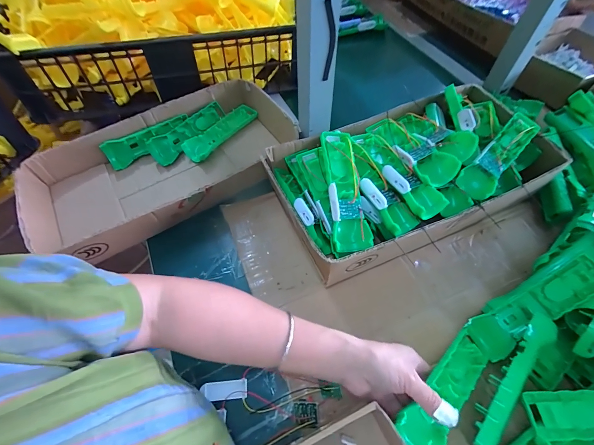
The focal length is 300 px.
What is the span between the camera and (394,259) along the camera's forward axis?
0.447m

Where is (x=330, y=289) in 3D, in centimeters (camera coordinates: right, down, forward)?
(4.7, 9.5, 41.9)

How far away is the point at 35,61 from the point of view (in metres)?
0.487

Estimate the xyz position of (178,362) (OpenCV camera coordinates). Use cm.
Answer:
(-15.1, 17.9, 37.7)

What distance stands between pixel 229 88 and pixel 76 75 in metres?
0.270

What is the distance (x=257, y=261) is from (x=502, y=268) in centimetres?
37.1

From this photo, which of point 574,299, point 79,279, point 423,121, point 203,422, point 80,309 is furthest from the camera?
point 423,121

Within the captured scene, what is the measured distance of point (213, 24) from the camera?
0.615 metres

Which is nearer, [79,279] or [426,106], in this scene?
[79,279]

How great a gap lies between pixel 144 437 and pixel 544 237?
0.578 m

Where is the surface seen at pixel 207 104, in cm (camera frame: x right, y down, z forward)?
(-17.6, -23.3, 57.9)

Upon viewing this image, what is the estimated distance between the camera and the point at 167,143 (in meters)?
0.551

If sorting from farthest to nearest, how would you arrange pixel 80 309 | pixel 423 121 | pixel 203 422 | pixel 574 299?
pixel 423 121 → pixel 574 299 → pixel 203 422 → pixel 80 309

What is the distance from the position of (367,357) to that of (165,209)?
0.335 meters

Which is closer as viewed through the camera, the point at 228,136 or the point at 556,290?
the point at 556,290

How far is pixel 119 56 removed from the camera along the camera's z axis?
1.704 ft

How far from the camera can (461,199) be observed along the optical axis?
0.439 m

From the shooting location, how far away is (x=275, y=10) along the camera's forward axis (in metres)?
0.597

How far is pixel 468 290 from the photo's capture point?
0.415m

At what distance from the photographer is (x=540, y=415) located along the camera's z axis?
0.309 meters

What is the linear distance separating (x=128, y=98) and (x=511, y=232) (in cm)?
73.2

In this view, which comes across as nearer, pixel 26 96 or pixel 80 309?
pixel 80 309

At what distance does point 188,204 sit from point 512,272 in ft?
1.639
